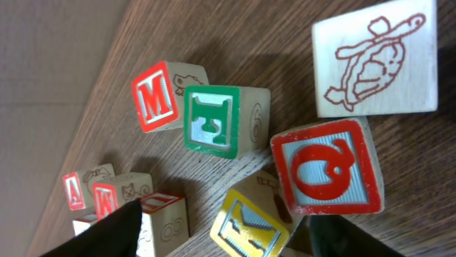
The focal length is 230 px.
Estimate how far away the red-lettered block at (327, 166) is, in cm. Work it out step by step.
Actual size: about 3.0 cm
Opposite edges: (320, 123), (335, 213)
Size in the image = sqrt((335 - 320)^2 + (213 - 123)^2) = 91 px
Depth = focal length * actual size / size in the image = 230 * 3.0 / 91 = 7.6 cm
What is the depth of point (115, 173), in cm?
20.3
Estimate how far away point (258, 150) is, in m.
0.122
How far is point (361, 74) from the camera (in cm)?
6.7
